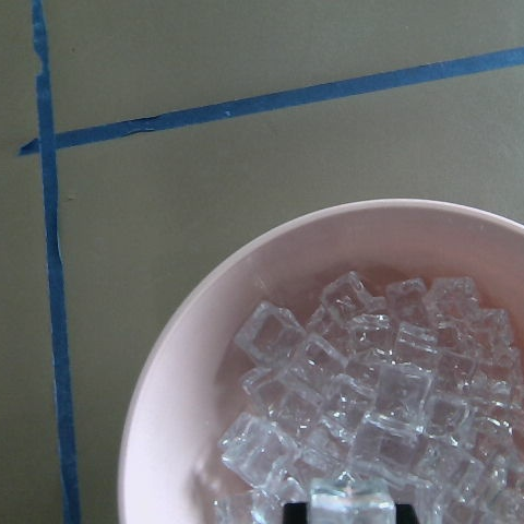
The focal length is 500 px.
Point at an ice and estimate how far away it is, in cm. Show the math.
Pixel: (272, 332)
Edge pixels: (252, 358), (288, 311)
Apparent span = √((288 - 252)² + (358 - 311)²) = 59 px
Real span ≈ 2.9 cm
Distance = focal length × real span / apparent span = 500 × 2.9 / 59 = 24.6 cm
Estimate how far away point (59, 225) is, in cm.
30.7
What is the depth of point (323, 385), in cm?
23.7
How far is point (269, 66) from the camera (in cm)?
30.7
